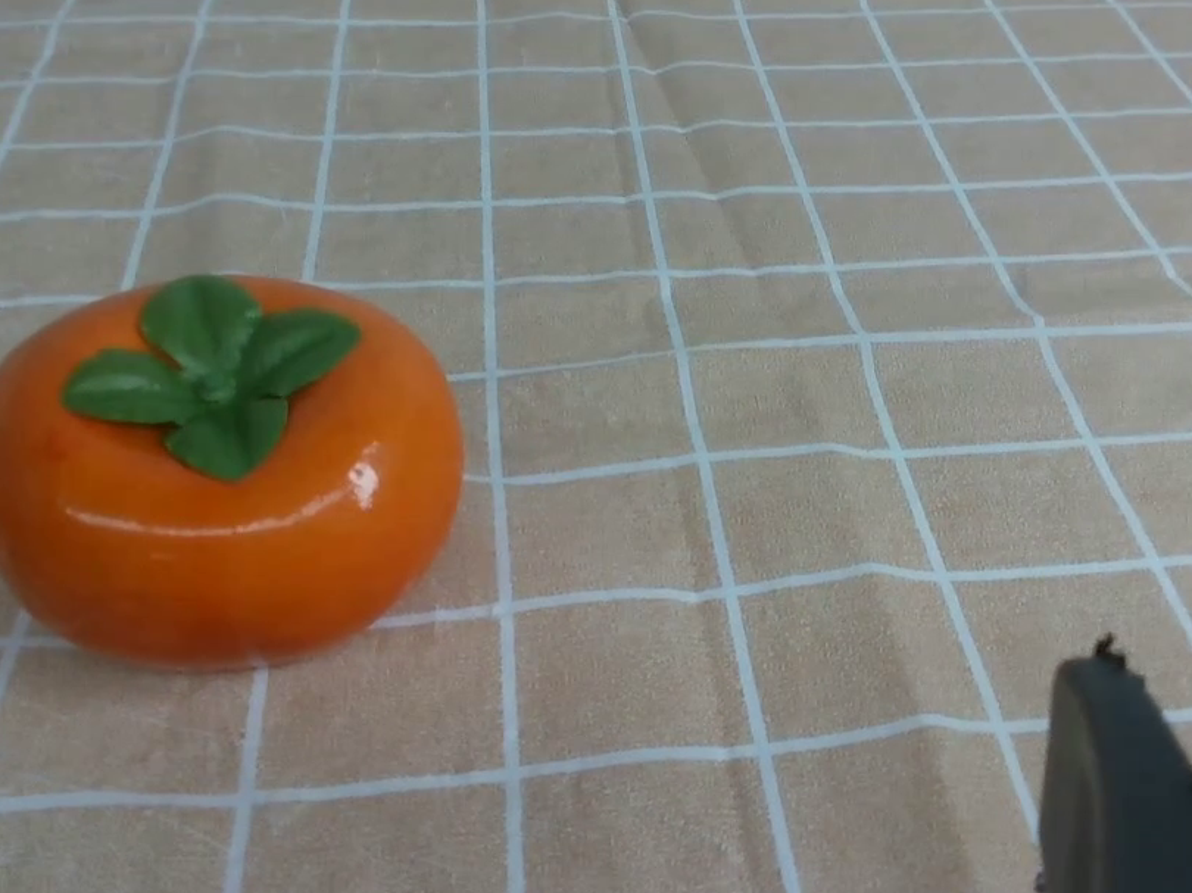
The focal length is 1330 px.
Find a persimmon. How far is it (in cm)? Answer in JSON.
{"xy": [215, 434], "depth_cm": 23.8}
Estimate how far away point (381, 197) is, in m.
0.396
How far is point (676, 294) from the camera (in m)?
0.364
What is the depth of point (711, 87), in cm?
45.2
